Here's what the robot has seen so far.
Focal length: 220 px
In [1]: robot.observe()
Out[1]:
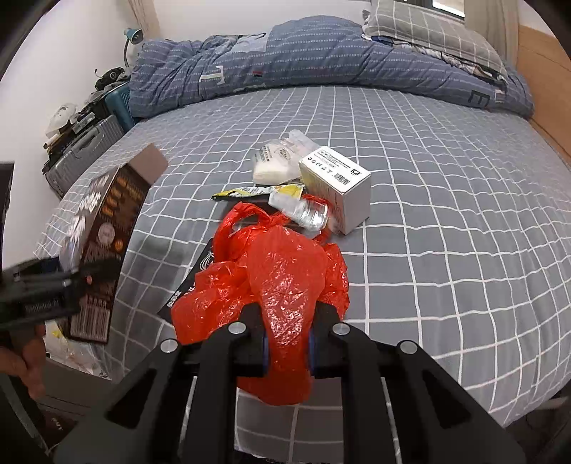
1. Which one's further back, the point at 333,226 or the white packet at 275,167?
The white packet at 275,167 is further away.
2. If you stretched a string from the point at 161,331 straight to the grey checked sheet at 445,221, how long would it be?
It comes to 14 inches.
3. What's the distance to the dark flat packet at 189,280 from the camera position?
9 inches from the camera.
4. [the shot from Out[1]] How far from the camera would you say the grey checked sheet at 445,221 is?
Somewhere near 9 inches.
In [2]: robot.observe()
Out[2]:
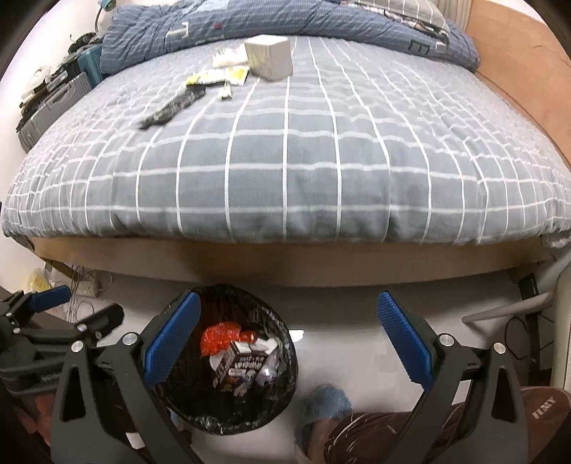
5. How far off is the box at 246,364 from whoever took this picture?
Somewhere near 17 inches.
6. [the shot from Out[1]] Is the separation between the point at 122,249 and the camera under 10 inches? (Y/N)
Y
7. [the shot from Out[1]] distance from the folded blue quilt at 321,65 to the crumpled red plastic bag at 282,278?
It's about 32 inches.
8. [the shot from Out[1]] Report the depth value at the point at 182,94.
The point at 182,94 sits about 29 inches away.
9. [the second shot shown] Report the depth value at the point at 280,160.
It's about 7 inches away.
